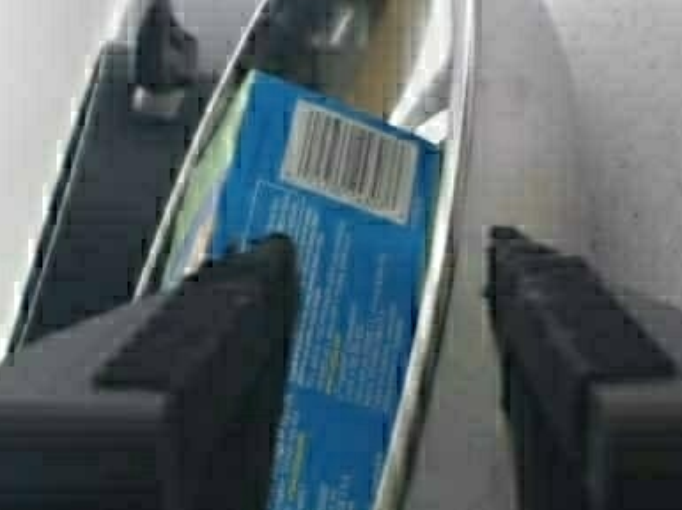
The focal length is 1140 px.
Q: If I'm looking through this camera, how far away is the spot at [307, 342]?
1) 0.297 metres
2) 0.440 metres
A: 1)
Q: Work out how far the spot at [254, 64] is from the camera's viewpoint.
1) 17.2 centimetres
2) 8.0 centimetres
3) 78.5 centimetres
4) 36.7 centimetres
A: 4)
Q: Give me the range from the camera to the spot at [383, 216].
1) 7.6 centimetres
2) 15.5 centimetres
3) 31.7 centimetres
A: 3)
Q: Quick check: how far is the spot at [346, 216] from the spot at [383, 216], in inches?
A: 0.4 inches
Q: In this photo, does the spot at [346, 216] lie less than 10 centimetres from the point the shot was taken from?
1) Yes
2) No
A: 2)
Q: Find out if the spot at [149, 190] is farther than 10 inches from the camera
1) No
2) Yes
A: 2)
